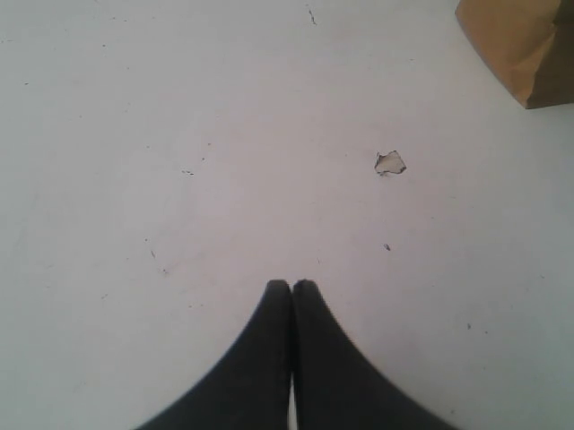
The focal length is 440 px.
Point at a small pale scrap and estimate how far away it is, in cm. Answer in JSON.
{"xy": [390, 163], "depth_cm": 30.4}
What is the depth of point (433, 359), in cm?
21.4
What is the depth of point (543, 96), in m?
0.319
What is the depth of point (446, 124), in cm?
32.5
